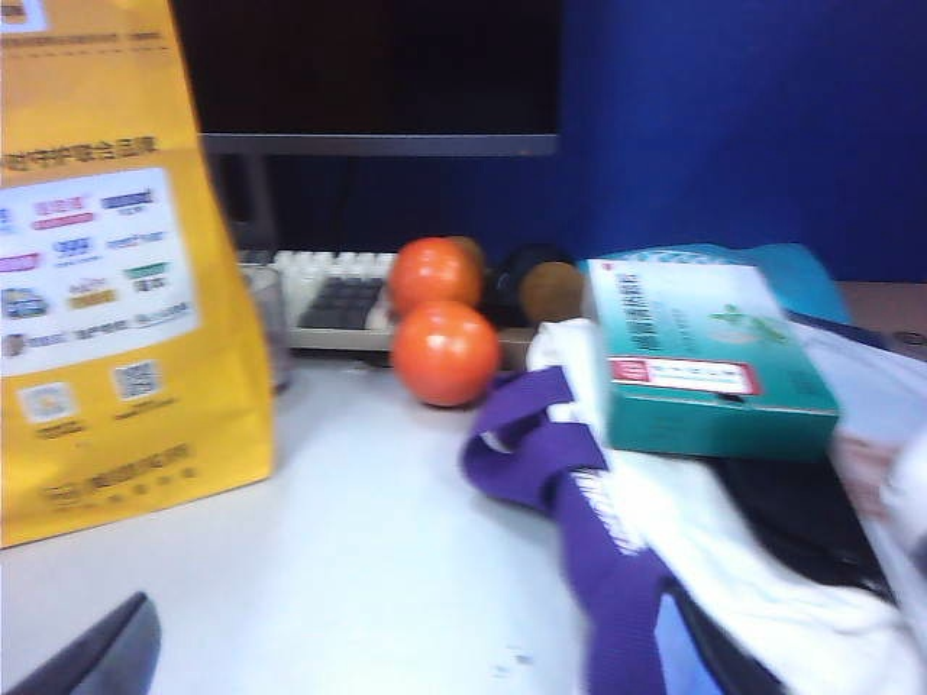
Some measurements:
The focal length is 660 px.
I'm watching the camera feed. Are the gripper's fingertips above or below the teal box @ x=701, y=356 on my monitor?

Below.

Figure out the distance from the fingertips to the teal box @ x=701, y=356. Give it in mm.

Approx. 280 millimetres.

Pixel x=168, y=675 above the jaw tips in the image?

No.

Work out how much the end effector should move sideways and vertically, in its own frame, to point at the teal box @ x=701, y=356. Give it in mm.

123 millimetres to the right, then 102 millimetres down.

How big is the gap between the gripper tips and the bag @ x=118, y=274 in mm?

Approx. 282 millimetres.

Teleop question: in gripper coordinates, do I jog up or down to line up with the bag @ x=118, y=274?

Down.

